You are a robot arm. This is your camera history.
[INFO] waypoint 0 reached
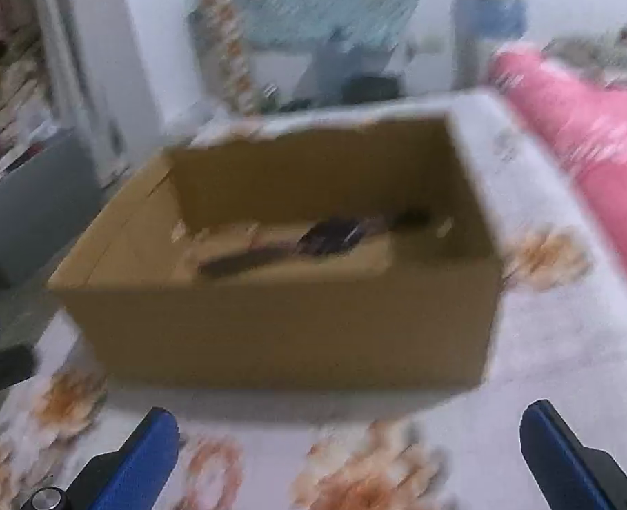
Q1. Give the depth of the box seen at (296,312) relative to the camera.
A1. Roughly 23.3 cm.

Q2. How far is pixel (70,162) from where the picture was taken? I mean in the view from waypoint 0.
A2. Roughly 146.4 cm.

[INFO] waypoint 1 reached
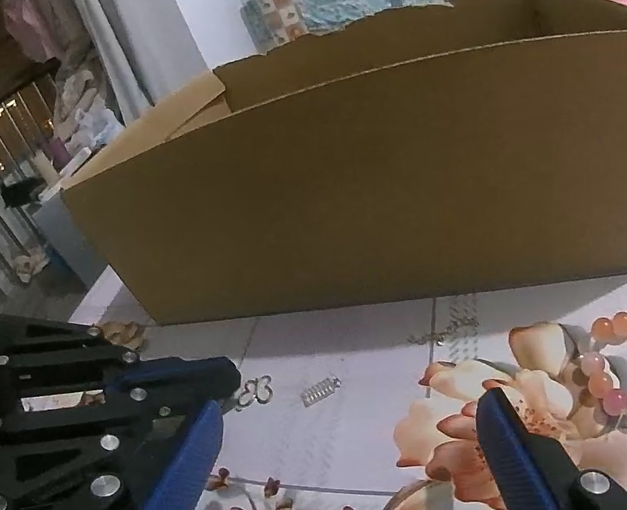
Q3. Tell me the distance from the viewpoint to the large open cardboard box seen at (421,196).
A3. Roughly 16.0 cm.

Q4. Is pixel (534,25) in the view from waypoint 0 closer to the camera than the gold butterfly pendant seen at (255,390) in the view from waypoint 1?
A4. No.

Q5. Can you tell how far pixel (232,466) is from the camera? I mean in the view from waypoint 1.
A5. Roughly 16.5 cm.

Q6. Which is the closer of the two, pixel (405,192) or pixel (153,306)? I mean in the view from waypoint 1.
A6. Pixel (405,192).

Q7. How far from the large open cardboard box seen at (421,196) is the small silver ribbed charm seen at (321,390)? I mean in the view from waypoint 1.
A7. Roughly 9.3 cm.

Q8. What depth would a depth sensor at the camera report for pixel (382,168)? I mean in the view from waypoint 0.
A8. Roughly 40.5 cm.

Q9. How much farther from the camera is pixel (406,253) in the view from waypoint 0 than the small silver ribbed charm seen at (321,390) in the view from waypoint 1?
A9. 20.9 cm.

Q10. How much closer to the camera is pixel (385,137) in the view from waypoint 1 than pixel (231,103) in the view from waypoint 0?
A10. 195.1 cm.

